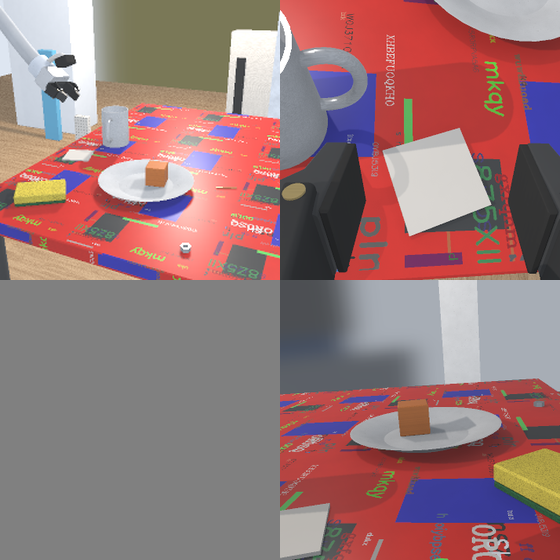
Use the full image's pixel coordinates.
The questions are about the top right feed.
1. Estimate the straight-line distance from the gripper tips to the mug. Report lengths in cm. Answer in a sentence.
The fingertips are 11.3 centimeters from the mug.
